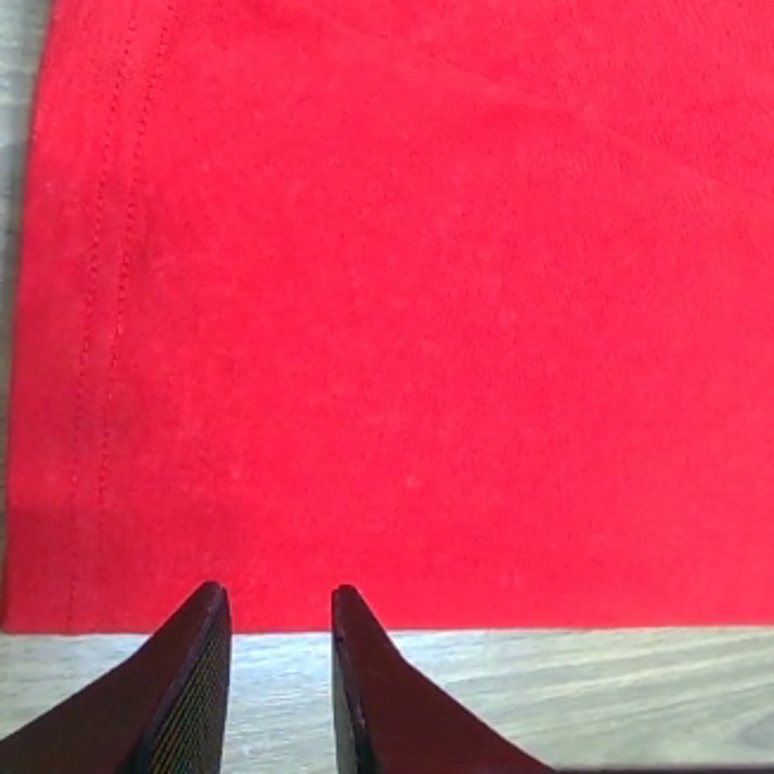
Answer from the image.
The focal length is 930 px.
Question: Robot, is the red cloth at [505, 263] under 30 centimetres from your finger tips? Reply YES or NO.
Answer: YES

